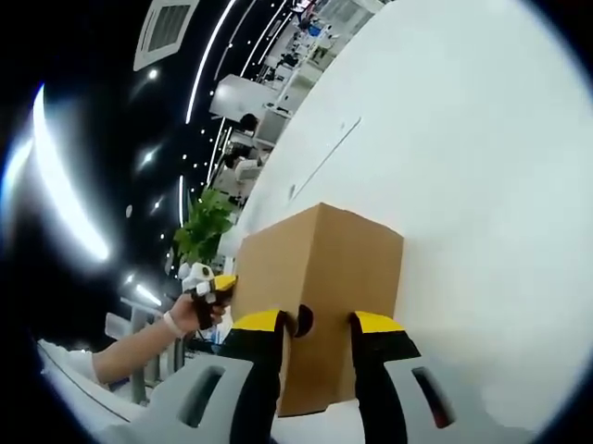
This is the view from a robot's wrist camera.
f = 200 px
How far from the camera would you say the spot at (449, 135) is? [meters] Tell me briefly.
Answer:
The depth of the spot at (449, 135) is 0.137 m.
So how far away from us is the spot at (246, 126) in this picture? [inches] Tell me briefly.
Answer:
In this image, the depth of the spot at (246, 126) is roughly 82.5 in.
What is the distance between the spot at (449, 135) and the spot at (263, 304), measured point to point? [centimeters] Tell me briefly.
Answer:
Measured point to point, the spot at (449, 135) and the spot at (263, 304) are 23.1 cm apart.
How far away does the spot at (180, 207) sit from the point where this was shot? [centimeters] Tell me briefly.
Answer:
From where the picture was taken, the spot at (180, 207) is about 469.4 cm away.
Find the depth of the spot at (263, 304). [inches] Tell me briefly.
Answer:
The estimated depth of the spot at (263, 304) from the camera is 5.9 in.
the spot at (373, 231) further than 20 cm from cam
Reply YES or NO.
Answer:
NO
